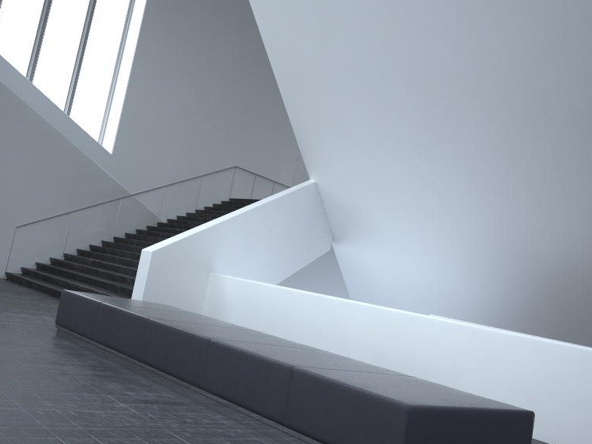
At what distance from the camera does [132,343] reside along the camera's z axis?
23.4 feet

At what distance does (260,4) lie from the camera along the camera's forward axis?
13.4 meters

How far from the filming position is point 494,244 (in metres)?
12.4

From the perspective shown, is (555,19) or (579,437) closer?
(579,437)

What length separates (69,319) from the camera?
27.6 ft

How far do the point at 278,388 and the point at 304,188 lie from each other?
11283 millimetres

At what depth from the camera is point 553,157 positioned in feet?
31.8

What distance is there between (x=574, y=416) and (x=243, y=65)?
17992 millimetres

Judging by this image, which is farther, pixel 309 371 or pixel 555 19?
pixel 555 19

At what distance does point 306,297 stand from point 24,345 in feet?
15.3

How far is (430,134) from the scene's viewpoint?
460 inches

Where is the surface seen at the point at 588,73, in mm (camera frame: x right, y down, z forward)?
(3527, -1787, 8242)

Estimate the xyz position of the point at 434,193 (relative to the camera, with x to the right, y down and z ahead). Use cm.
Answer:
(259, -53, 1286)

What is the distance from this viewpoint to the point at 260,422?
5435 millimetres

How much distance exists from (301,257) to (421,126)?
5.91 m

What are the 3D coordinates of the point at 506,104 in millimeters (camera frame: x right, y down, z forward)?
(2991, -1662, 9736)

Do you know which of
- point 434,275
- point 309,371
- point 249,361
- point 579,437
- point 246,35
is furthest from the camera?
point 246,35

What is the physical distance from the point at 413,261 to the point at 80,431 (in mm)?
11689

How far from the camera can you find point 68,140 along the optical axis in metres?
17.8

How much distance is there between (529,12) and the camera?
833 centimetres

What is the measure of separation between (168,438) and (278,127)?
20.9 m

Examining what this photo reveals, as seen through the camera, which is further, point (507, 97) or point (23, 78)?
point (23, 78)

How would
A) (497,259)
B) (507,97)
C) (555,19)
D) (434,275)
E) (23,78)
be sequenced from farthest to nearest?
(23,78)
(434,275)
(497,259)
(507,97)
(555,19)
